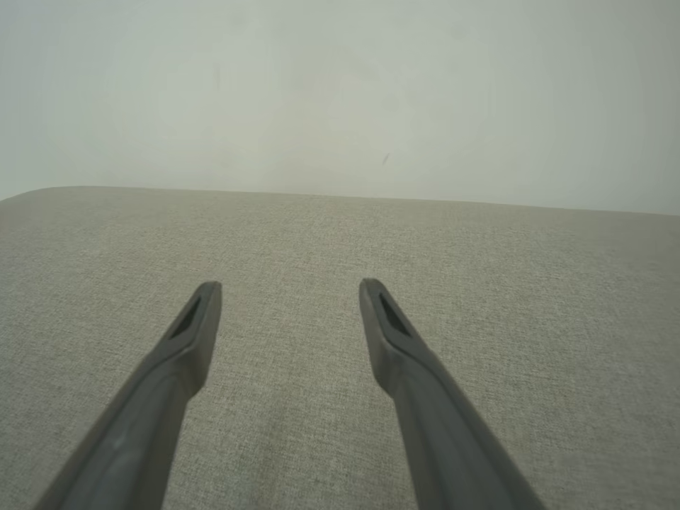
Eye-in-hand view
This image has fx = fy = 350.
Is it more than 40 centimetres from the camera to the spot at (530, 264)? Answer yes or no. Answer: No.
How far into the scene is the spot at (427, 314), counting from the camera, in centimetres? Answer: Looks like 23.1 centimetres.
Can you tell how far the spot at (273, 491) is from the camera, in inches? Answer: The depth is 5.9 inches.
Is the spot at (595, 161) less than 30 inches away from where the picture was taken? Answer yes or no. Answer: Yes.
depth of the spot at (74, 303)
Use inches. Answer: Depth: 9.4 inches.
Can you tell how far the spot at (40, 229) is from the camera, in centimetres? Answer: Its depth is about 33.4 centimetres.
